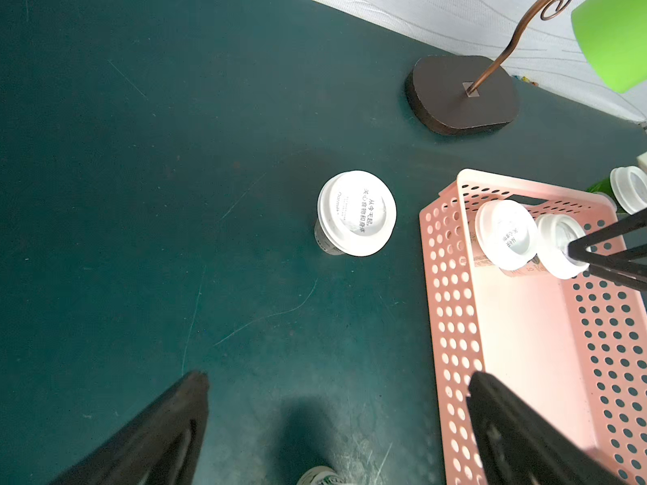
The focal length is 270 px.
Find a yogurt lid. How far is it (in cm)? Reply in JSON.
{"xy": [356, 203], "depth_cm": 24.5}
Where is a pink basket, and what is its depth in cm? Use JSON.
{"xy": [563, 337], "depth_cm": 36.9}
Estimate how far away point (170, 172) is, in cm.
26.5
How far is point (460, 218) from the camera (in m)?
0.268
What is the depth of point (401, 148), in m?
0.367
